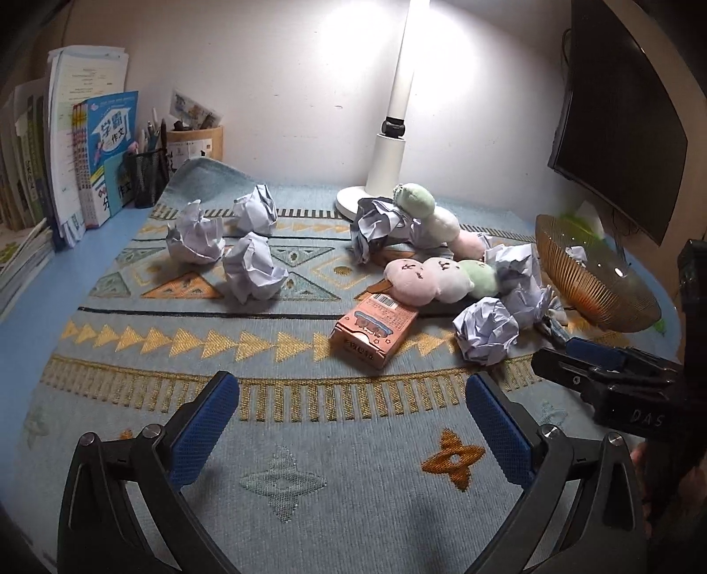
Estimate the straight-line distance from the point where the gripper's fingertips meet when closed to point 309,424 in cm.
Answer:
4.6

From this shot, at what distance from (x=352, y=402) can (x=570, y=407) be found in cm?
18.9

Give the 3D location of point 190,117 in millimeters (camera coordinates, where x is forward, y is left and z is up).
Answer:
(295, 245, 271)

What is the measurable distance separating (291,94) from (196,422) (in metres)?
0.451

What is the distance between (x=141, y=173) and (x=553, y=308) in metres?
0.613

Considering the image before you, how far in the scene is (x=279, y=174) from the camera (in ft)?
1.376

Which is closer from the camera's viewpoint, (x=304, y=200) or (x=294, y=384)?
(x=294, y=384)

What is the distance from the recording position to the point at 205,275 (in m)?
0.226

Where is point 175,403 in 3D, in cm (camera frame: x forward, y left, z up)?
(13.1, 10.7, -6.6)

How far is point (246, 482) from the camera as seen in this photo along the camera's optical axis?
0.107m

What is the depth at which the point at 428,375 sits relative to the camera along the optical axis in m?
0.178

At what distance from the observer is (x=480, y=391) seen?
0.304 feet

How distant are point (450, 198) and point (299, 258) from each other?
36.8cm

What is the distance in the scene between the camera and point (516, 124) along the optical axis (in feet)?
1.288

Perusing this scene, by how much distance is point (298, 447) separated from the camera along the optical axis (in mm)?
128

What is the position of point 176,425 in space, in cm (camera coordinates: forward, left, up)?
(6.6, 5.5, -4.2)

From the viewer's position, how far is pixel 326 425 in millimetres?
142

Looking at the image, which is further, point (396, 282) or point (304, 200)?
point (304, 200)

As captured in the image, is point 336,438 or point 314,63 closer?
point 336,438

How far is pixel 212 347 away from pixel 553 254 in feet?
1.209

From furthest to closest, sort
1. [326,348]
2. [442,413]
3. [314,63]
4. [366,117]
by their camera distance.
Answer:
[366,117], [314,63], [326,348], [442,413]

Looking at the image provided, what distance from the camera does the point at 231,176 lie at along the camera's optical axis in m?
0.364

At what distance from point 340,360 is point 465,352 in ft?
0.304

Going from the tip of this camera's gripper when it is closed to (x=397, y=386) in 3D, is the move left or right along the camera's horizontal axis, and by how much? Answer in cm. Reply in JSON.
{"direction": "right", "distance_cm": 3.1}

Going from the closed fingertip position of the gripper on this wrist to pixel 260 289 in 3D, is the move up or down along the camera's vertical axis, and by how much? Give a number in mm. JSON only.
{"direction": "up", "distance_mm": 39}

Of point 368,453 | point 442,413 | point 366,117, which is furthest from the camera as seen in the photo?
point 366,117

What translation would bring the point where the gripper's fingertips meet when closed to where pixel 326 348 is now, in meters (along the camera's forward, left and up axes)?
(0.056, 0.016, -0.003)
